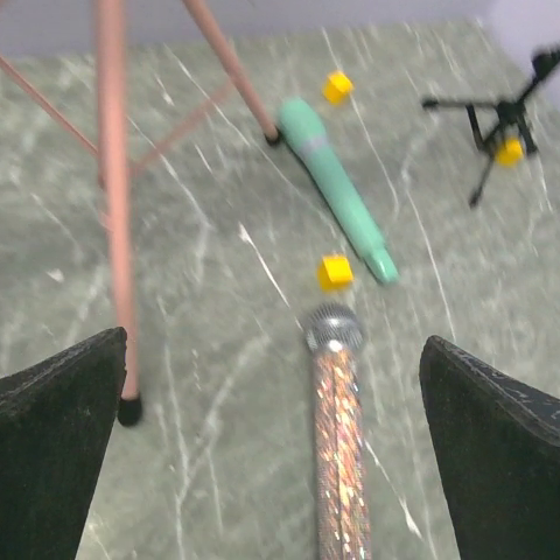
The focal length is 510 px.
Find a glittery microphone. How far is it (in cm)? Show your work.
Pixel: (333, 323)
Endpoints: (315, 432), (360, 431)
Span in the image = √((360 - 315)² + (432 - 431)²) = 45 px
Physical span ≈ 3.7 cm
Depth = focal length · physical span / span in the image = 510 · 3.7 / 45 = 41.9 cm
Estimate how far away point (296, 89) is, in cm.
64.5
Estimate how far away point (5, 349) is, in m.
0.391
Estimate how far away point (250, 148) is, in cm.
57.1
